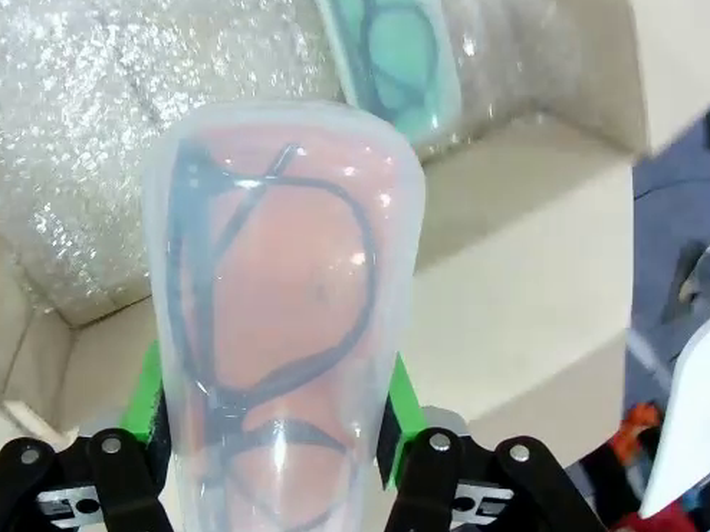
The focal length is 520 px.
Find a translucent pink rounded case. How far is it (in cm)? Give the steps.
Pixel: (280, 322)
Opposite edges: (158, 329), (400, 329)
Size in the image = 400 - 158 = 242 px
Physical size ~ 5.7 cm
Distance from the camera = focal length * physical size / size in the image = 520 * 5.7 / 242 = 12.2 cm
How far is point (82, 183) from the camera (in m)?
0.284
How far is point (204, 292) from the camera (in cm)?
11.4
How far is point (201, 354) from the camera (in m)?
0.118
